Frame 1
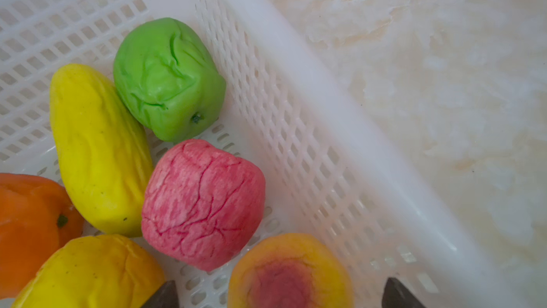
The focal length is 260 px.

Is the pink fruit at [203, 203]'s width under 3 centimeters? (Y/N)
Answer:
N
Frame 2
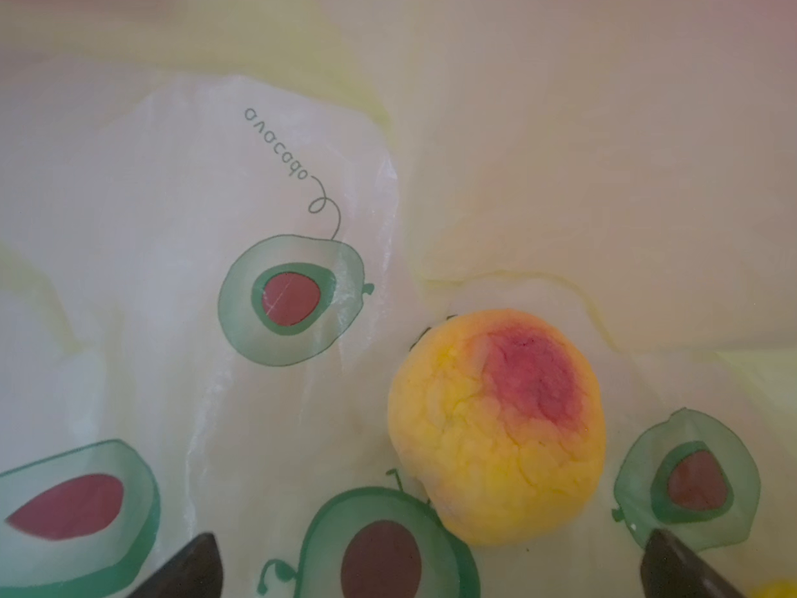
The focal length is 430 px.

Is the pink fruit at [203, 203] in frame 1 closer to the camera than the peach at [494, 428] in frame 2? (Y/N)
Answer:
N
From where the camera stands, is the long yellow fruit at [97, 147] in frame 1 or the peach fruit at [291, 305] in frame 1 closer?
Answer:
peach fruit
